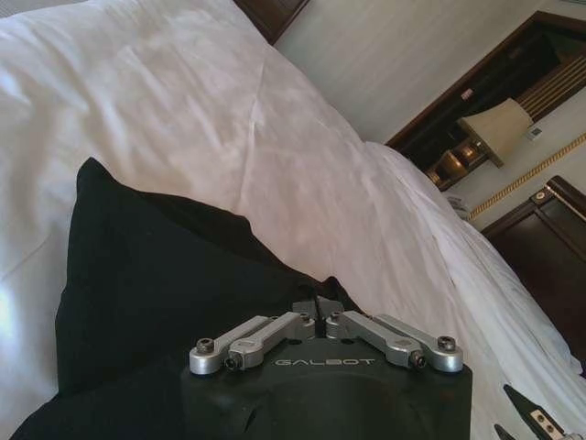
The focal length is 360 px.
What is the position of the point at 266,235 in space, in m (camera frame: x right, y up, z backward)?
(-0.033, -0.011, -0.431)

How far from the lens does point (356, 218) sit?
73.5cm

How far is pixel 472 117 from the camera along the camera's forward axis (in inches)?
94.84

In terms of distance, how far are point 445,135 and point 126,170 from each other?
3715 mm

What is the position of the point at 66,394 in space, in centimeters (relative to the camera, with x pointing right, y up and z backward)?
(-12.2, -9.0, -19.2)

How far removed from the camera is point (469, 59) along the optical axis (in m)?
3.324

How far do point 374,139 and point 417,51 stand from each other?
890 mm

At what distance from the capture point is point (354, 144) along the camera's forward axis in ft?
4.211

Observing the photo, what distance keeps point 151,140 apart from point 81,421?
28.9 cm

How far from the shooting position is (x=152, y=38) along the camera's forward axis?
586 millimetres

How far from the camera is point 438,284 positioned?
0.890 m

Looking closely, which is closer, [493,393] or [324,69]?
[493,393]

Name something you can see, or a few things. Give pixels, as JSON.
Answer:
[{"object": "black fabric", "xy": [157, 285]}]

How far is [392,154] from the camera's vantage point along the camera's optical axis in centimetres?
168.7

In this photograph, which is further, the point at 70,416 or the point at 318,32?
the point at 318,32

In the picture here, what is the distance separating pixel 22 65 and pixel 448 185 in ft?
8.831

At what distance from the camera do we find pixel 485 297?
967 mm
